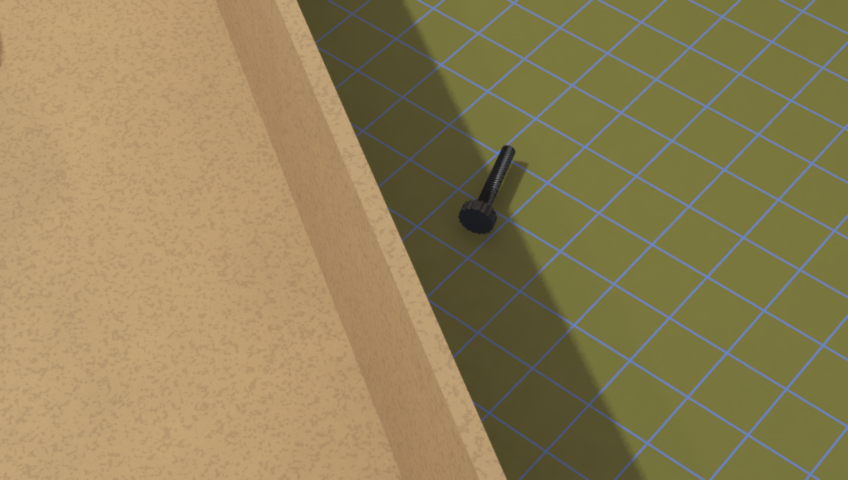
How far apart are the point at (580, 479) and the bolt at (481, 208) in real space, point to point? Answer: Around 7.9 centimeters, point to point.
What's the distance to the bolt at (481, 208) from the camera position? Answer: It's about 41.6 centimeters away.
So how far away from us is the point at (376, 169) in this picture? Answer: Depth: 43.7 centimeters.
Let me know the depth of the point at (29, 434). Answer: Somewhere near 38.0 centimeters.
